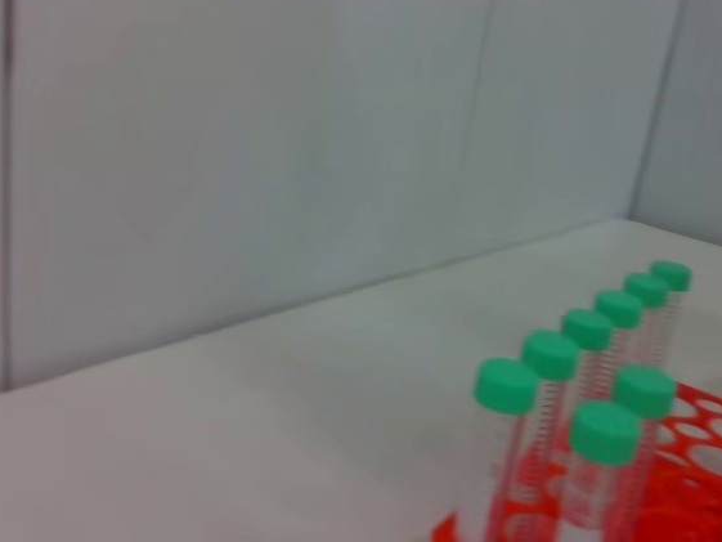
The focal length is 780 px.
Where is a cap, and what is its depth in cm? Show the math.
Position in the image: (605, 433)
Endpoints: (573, 422), (638, 444)
Size in pixels = sqrt((638 - 573)**2 + (444 - 422)**2) = 69 px
Real size ~ 2.0 cm
Depth = focal length * real size / size in pixels = 780 * 2.0 / 69 = 22.6 cm
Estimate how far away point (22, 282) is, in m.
0.424
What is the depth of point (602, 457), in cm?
24.2
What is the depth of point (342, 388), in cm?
48.5
